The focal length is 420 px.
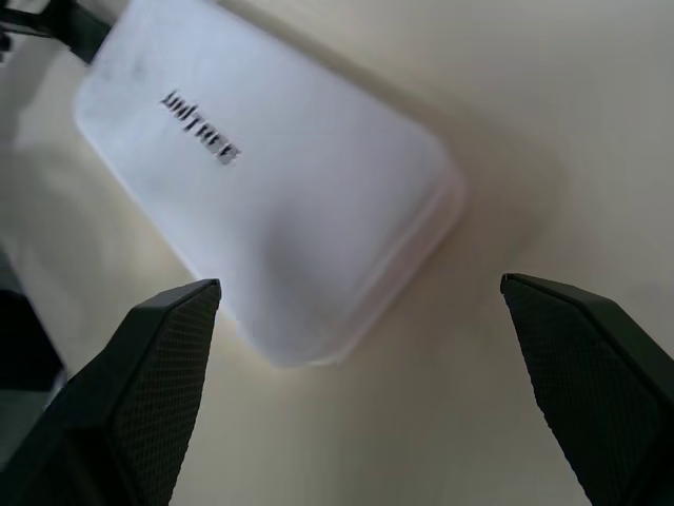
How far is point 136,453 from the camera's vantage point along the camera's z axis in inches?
2.29

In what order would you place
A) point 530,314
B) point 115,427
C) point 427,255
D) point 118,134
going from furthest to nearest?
point 118,134, point 427,255, point 530,314, point 115,427

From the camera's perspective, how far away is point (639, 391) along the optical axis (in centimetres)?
5.8

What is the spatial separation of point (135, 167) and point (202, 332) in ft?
0.349

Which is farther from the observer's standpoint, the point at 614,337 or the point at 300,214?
the point at 300,214

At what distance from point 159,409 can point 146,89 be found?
151 millimetres

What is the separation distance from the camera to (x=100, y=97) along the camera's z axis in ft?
0.613

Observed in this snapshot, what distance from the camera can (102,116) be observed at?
0.184 m

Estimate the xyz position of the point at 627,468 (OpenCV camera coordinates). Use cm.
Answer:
(4.3, 3.2, 6.0)

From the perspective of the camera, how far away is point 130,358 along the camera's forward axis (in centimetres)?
6.1

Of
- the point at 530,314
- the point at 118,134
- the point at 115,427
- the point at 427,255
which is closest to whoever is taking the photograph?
the point at 115,427

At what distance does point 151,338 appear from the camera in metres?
0.065

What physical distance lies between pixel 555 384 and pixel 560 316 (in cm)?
1.3

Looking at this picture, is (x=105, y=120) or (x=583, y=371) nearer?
(x=583, y=371)

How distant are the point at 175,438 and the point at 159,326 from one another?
2.0 cm

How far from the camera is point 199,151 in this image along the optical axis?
0.151 metres

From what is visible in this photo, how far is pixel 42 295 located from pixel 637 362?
0.916 ft

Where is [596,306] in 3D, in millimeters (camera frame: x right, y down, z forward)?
(46, 9, 71)

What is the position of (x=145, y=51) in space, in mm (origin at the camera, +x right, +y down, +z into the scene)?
(-81, -88, 179)

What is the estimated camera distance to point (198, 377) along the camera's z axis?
0.281 ft

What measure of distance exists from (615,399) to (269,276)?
0.089m

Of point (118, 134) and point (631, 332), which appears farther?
point (118, 134)

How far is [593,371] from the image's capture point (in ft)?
0.220
